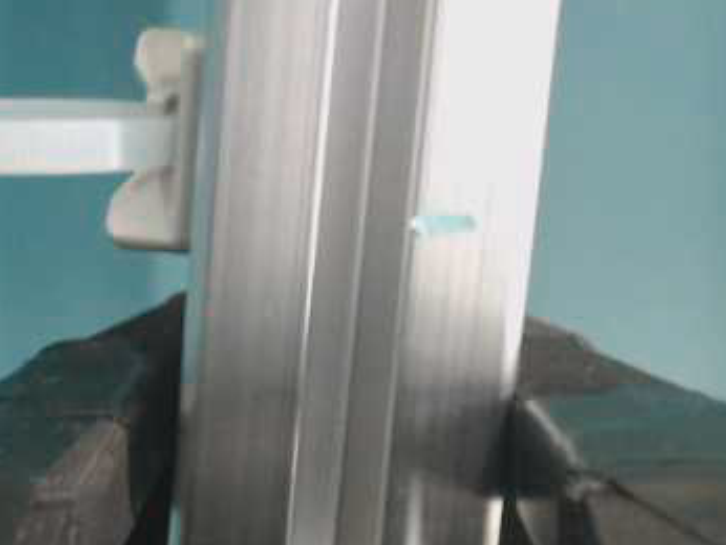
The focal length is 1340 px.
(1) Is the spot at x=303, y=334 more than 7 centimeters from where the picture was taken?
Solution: yes
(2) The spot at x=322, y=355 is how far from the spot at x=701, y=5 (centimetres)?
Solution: The vector from the spot at x=701, y=5 to the spot at x=322, y=355 has a length of 19.2 centimeters.
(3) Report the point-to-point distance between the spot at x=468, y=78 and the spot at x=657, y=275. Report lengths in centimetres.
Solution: Taking depth into account, the spot at x=468, y=78 and the spot at x=657, y=275 are 18.9 centimeters apart.
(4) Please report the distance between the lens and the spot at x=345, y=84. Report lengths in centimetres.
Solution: The z-distance from the camera to the spot at x=345, y=84 is 11.5 centimeters.
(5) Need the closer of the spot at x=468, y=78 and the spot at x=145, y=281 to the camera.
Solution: Of the spot at x=468, y=78 and the spot at x=145, y=281, the lower depth value goes to the spot at x=468, y=78.
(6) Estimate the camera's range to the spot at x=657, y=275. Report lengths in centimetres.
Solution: The spot at x=657, y=275 sits 29.6 centimeters from the camera.
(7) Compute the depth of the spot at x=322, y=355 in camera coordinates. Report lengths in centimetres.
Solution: The camera sees the spot at x=322, y=355 at a depth of 11.8 centimeters.
